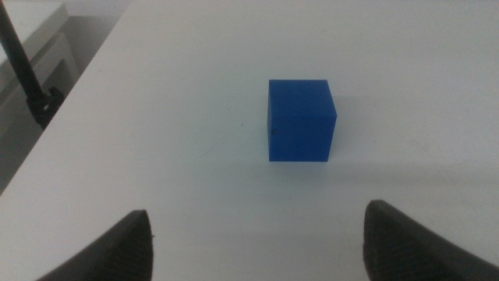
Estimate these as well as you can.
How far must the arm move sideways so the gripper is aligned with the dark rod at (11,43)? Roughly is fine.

left 11 inches

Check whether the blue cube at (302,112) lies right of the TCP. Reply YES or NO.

YES

